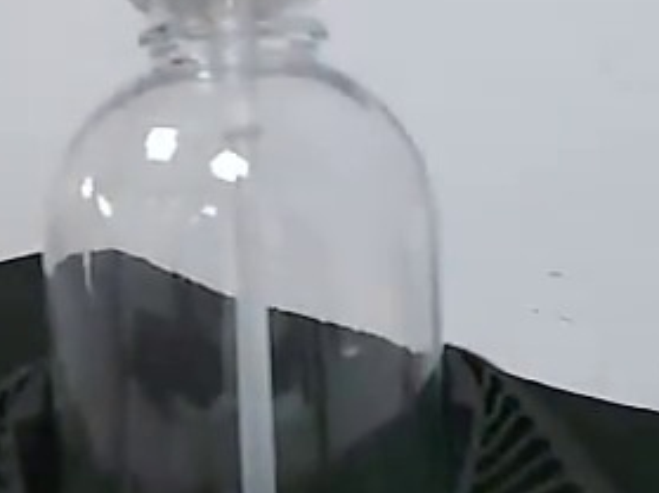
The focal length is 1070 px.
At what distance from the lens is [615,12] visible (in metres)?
0.378

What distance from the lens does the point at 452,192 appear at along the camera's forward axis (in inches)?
16.60

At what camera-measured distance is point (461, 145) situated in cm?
41.9

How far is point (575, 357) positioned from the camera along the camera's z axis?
1.291 feet

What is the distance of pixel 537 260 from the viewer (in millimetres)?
401

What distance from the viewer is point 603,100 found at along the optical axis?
0.383 m

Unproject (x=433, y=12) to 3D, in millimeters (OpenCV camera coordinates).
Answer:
(41, -93, 423)

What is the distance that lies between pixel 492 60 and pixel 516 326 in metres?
0.101

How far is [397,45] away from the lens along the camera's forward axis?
17.11 inches

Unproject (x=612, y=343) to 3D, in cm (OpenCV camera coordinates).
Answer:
(9.9, 3.4, 38.4)

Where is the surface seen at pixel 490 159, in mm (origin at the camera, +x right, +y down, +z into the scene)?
(61, -33, 412)

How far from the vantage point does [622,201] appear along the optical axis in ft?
1.249

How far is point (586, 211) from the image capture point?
0.388 metres

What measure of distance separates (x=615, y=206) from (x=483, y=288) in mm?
61
